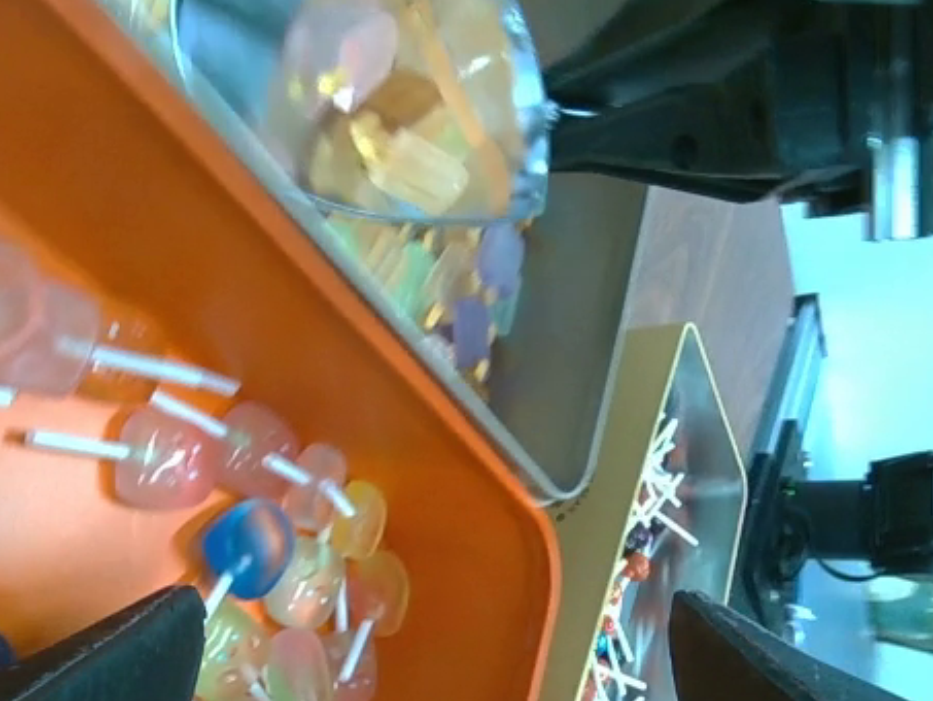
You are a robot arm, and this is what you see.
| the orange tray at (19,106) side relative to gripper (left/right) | Left |
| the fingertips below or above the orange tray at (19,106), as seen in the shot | Below |
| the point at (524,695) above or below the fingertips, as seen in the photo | Below |
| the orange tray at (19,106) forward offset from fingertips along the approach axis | 0.041 m |
